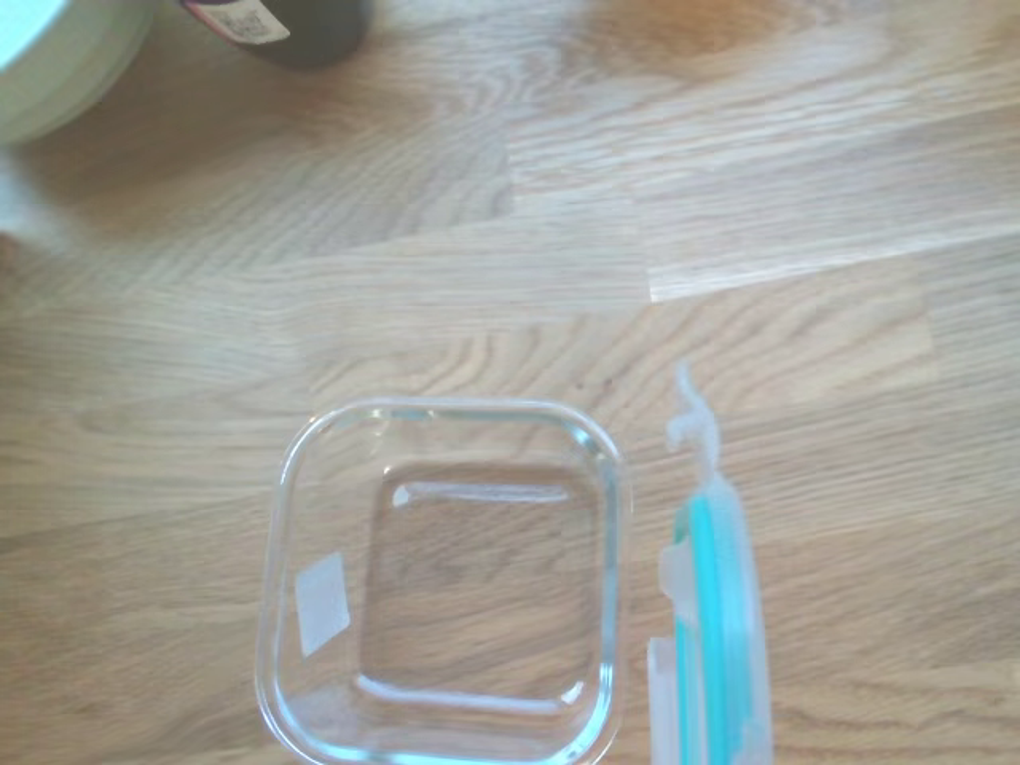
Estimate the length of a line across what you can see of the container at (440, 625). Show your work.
Real size ≈ 14.5 cm
Opposite edges: (266, 578), (620, 586)
Size in pixels = sqrt((620 - 266)^2 + (586 - 578)^2) = 354 px
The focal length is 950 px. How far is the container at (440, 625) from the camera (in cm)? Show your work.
Distance = focal length * real size / size in pixels = 950 * 14.5 / 354 = 38.9 cm
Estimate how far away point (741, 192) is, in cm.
38.8
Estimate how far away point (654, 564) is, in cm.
36.5
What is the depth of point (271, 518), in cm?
40.3
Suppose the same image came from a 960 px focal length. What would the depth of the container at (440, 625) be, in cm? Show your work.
Distance = focal length * real size / size in pixels = 960 * 14.5 / 354 = 39.3 cm
